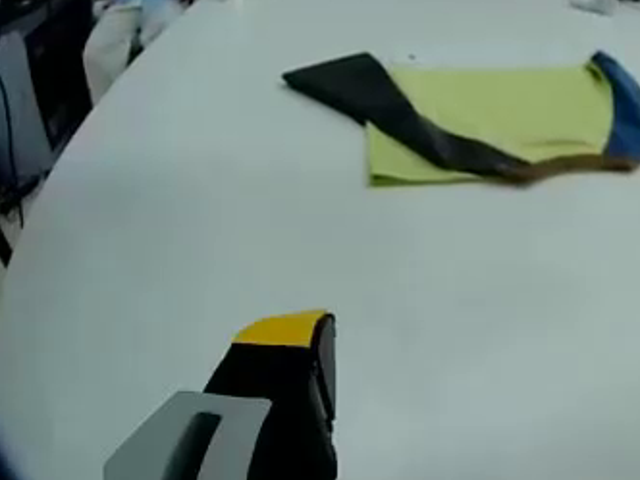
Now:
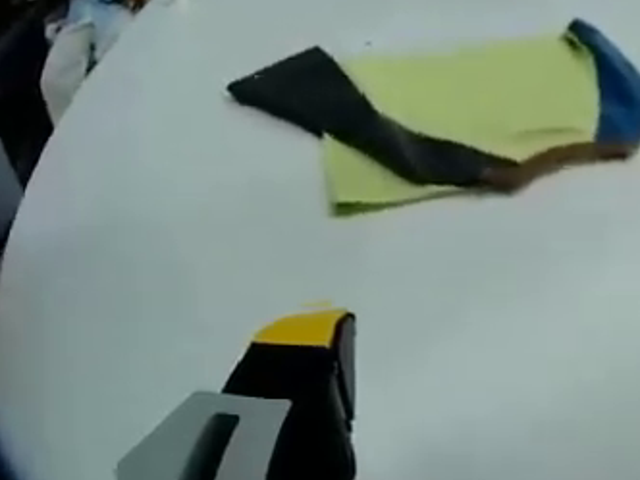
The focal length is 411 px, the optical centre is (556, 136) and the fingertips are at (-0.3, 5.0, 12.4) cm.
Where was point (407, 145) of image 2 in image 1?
[438, 140]
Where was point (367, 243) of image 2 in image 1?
[397, 216]
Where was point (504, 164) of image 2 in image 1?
[517, 163]
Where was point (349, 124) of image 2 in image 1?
[390, 118]
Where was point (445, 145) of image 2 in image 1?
[471, 143]
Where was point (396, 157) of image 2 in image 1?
[427, 147]
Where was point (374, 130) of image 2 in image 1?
[412, 125]
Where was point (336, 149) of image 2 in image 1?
[377, 136]
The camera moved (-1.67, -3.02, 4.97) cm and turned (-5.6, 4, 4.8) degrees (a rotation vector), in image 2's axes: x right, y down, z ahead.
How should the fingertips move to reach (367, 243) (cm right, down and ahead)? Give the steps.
Same point in image 1: (397, 216)
Lens distortion: too large to triangulate
Depth by eye ≈ 23.9 cm
Right of the camera ≈ -12.2 cm
Down from the camera ≈ 6.9 cm
From the fingertips = (right, down, depth) - fingertips = (-12.2, 6.9, 23.9) - (-0.3, 5.0, 12.4) = (-11.9, 1.9, 11.5) cm
Would the fingertips close on that exact spot? no
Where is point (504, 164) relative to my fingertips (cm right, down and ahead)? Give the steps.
Same point in image 1: (517, 163)
Lens distortion: small
Corrected for the turn = (517, 163) rotated by (5.6, -4, -4.8) degrees = (489, 127)
Disparity in y = 127 - 164 = -37 px
Pixels from centre = 127 - 136 = -9 px
Depth = (focal length × move down - pixels from centre × move ahead) / disparity = (411 × (-3.02) - (-9) × 4.97) / (-37) = (-1241.22 - (-44.73)) / (-37) = -1196.49 / (-37) = 32.3 cm
Right of the camera = (x - centre x) × depth / focal length = (504 - 556) × 32.3 / 411 = -4.1 cm
Down from the camera = (y - centre y) × depth / focal length = (164 - 136) × 32.3 / 411 = 2.2 cm
From the fingertips = (right, down, depth) - fingertips = (-4.1, 2.2, 32.3) - (-0.3, 5.0, 12.4) = (-3.8, -2.8, 19.9) cm
Would the fingertips close on that exact spot? no
